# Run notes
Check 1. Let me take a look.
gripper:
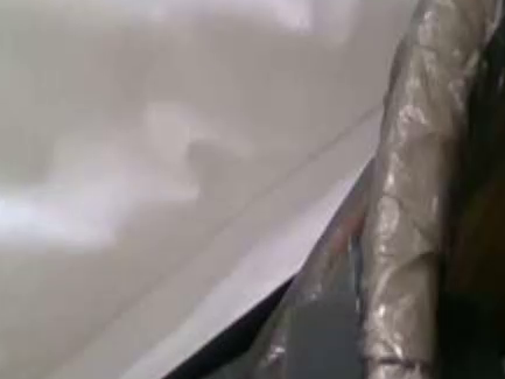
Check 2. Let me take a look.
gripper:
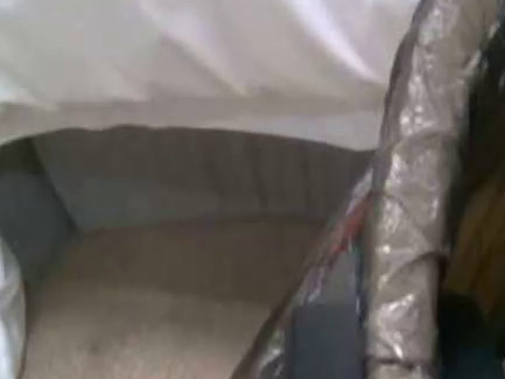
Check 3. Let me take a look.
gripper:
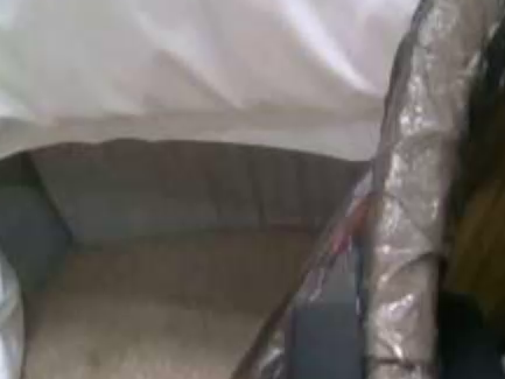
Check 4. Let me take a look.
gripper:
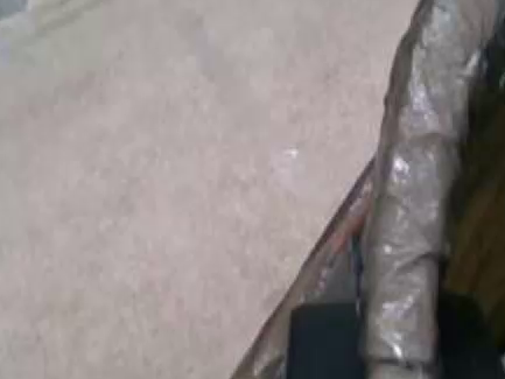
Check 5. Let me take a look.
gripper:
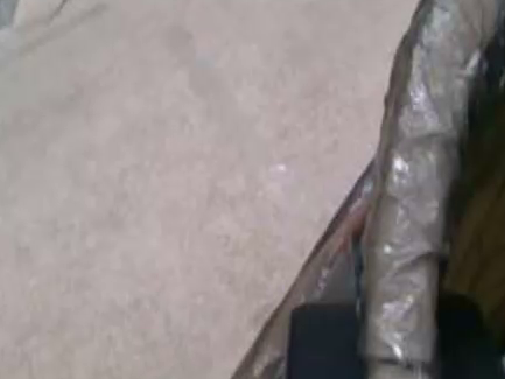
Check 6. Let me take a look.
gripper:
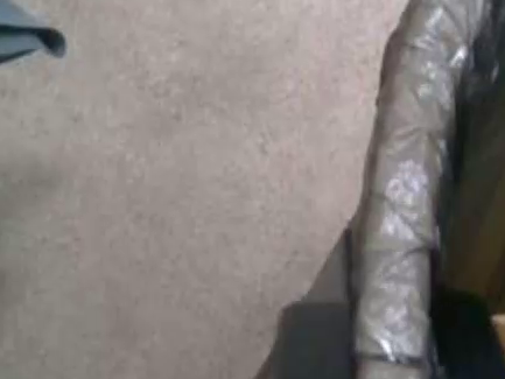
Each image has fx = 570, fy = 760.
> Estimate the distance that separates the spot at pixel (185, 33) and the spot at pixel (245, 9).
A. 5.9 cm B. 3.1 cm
A.
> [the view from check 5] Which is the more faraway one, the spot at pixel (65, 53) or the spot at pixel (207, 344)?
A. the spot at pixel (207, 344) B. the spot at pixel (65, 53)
B.
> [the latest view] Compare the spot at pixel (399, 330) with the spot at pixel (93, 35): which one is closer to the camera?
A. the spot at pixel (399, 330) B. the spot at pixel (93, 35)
A.
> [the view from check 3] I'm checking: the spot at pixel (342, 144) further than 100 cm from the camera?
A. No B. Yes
A.
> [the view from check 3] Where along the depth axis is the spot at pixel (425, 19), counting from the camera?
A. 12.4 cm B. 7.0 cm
A.
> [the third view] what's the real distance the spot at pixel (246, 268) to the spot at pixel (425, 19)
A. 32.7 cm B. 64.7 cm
B.
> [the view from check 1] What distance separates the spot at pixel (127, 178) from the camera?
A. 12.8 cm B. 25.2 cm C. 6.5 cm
B.
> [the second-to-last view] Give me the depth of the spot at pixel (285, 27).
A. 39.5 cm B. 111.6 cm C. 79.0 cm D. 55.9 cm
B.
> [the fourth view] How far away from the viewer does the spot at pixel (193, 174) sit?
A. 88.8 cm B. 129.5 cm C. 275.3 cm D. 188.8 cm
A.
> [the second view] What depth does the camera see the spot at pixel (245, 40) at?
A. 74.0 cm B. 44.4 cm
B.
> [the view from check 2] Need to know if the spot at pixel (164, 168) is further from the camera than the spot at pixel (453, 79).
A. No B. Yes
B.
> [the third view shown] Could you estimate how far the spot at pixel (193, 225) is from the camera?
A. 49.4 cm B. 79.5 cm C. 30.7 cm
B.
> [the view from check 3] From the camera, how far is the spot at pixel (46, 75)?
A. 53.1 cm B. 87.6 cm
A.
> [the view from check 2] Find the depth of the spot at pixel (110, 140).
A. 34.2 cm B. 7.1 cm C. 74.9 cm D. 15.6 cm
C.
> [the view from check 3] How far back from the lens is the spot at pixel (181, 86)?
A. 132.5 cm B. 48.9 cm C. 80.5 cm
B.
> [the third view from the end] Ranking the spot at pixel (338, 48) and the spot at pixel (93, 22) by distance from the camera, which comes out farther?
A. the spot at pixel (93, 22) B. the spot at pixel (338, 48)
A.
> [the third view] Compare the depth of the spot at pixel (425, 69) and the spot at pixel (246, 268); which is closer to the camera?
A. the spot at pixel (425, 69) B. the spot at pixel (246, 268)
A.
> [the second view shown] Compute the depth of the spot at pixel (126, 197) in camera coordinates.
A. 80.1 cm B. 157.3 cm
A.
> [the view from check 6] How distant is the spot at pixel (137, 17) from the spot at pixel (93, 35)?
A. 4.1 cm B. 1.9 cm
A.
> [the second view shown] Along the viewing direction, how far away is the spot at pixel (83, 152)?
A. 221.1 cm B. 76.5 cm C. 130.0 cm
B.
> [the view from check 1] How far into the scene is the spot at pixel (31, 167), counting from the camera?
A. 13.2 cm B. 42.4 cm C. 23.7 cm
C.
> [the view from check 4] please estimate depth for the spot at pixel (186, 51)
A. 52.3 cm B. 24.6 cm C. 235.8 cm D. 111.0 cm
D.
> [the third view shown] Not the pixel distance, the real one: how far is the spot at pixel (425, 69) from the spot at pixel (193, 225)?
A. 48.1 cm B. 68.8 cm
B.
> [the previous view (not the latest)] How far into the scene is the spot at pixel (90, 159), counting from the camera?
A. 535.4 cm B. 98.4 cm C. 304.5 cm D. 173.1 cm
B.
